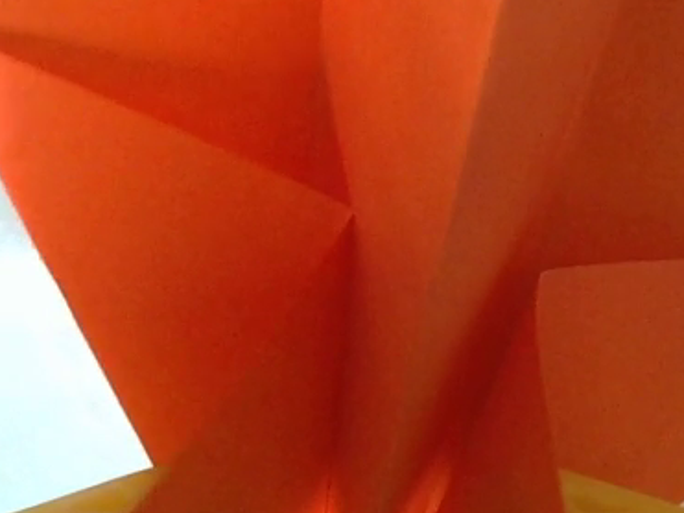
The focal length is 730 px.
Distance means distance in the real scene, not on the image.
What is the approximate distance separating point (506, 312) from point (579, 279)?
0.011 m

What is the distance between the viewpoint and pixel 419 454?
88 mm

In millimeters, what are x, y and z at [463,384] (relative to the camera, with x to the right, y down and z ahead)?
(15, 15, 88)

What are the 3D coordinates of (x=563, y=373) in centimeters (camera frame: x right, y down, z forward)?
(2.9, 1.5, 9.4)

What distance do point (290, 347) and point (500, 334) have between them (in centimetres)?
2.6

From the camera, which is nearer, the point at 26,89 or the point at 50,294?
the point at 26,89

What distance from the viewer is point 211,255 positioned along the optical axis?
0.288 feet

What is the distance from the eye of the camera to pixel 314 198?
87 mm

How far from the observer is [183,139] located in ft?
0.272

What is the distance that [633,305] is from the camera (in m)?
0.092

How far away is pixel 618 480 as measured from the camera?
0.098 m

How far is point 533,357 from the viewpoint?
8.9 centimetres

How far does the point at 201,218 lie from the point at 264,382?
0.021 metres

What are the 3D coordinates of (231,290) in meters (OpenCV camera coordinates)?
(-0.014, 0.004, 0.090)

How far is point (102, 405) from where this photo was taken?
0.402 ft

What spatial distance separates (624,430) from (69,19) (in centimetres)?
8.5

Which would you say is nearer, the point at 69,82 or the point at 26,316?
the point at 69,82

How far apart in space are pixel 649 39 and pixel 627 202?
0.066 ft

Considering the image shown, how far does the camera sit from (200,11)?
0.082m
